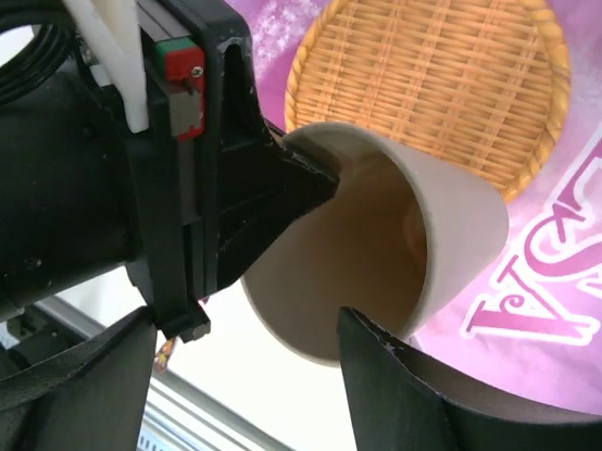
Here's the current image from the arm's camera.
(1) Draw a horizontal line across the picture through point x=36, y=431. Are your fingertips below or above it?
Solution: The fingertips appear above point x=36, y=431 in the picture.
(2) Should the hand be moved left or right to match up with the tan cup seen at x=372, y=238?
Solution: Right!
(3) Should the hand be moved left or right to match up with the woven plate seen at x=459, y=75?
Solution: Right!
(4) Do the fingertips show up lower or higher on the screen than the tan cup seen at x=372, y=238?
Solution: The fingertips are lower in the picture.
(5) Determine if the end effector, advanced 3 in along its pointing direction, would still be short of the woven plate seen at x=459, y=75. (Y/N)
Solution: Y
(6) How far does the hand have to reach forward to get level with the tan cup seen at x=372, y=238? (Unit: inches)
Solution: Roughly 2.9 in ahead of the tips.
